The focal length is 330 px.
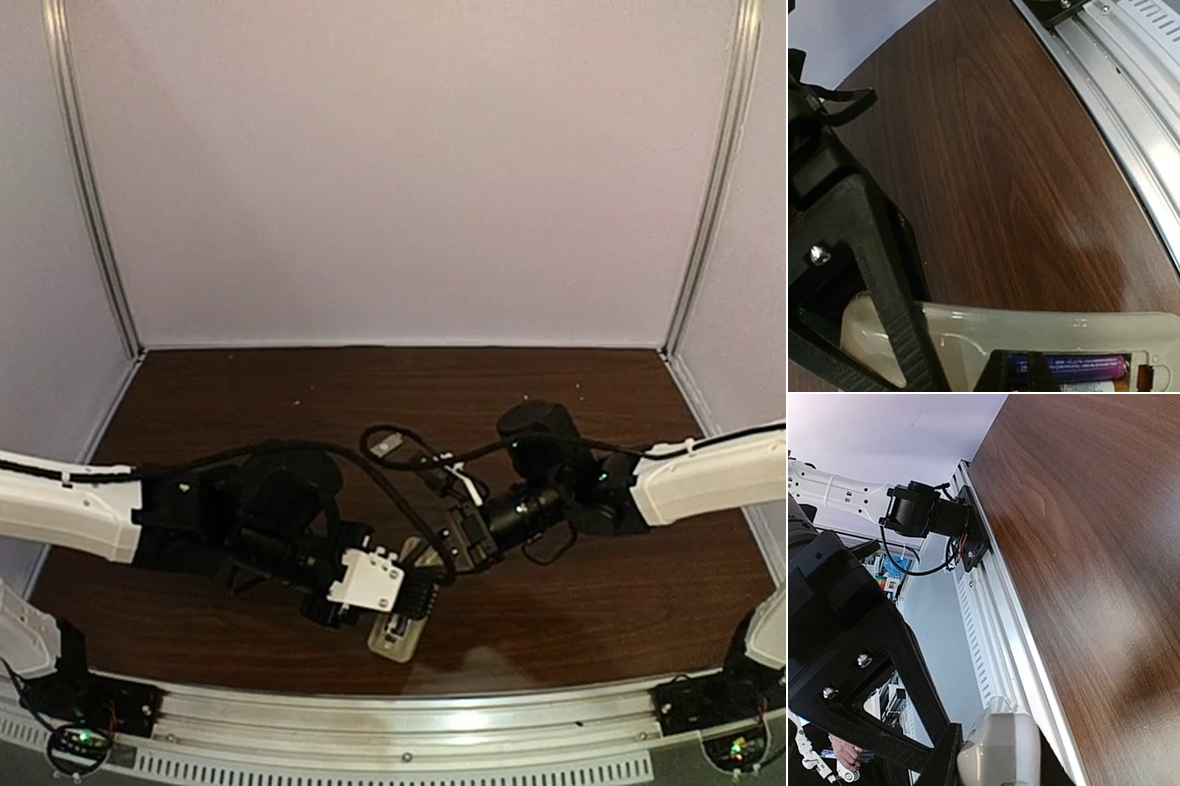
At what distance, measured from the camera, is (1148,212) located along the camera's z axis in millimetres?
216

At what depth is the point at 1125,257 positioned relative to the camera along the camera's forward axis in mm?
214

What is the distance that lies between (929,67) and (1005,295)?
0.315 metres

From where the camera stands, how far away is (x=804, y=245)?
0.290 feet

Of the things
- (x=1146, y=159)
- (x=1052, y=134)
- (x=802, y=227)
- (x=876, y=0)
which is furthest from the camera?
(x=876, y=0)

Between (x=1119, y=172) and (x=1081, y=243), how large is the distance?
6.1cm

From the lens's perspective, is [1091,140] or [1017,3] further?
[1017,3]

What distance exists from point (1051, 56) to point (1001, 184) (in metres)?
0.145

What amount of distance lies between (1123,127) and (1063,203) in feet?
0.261

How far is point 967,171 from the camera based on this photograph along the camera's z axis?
1.045ft

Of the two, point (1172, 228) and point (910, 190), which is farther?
point (910, 190)

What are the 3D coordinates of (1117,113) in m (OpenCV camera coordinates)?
(0.109, -0.069, 0.251)

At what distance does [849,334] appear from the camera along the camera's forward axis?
0.335 ft

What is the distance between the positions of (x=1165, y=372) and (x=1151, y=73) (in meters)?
0.239

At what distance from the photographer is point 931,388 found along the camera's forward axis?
8.9 centimetres

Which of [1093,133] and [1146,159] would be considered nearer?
[1146,159]

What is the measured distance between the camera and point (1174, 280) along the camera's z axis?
190 millimetres

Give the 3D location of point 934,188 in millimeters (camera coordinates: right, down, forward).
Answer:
(-50, -8, 335)

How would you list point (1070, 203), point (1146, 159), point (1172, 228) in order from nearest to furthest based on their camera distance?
1. point (1172, 228)
2. point (1146, 159)
3. point (1070, 203)

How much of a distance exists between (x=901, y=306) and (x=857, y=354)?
29 mm

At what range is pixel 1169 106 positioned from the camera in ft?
0.746

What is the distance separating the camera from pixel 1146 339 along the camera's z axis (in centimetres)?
9.9

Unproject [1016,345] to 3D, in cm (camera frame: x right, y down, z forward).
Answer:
(1.0, 4.9, 10.1)
